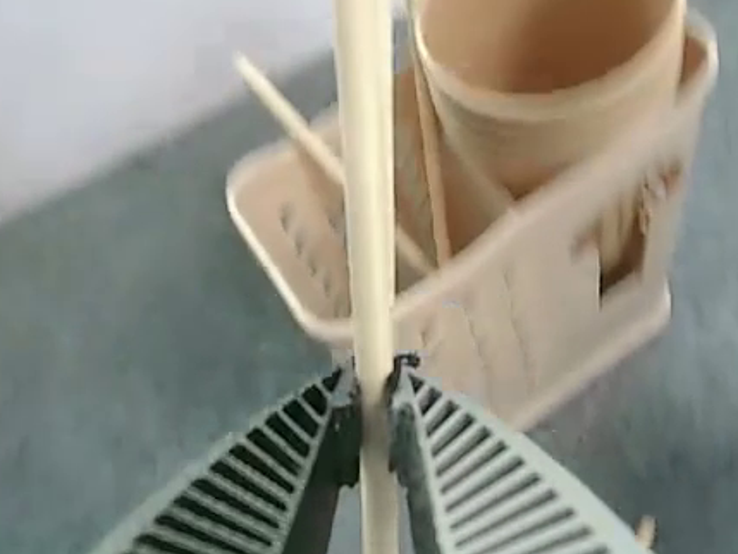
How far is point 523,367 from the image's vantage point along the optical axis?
0.967 feet

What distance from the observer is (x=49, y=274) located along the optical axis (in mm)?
467

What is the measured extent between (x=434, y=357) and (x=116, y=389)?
0.761 ft

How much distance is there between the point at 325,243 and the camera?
27.2 cm

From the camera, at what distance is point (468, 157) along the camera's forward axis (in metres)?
0.231

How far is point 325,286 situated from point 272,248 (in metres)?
0.033

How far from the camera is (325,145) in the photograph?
257 millimetres

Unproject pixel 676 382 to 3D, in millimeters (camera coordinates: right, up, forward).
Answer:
(135, -46, 340)

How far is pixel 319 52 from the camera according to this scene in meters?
0.494

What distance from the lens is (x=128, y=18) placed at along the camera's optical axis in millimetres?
428

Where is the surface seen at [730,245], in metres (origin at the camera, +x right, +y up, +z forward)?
(0.171, 0.015, 0.364)

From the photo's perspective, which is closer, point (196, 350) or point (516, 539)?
point (516, 539)

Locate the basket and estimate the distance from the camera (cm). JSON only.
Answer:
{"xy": [544, 312], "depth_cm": 26.7}

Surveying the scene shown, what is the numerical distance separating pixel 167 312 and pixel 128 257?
5.1 cm

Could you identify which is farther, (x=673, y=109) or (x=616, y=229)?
(x=616, y=229)

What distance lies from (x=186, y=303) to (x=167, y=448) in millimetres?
81

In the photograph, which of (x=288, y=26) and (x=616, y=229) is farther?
(x=288, y=26)

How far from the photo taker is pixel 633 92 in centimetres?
19.5
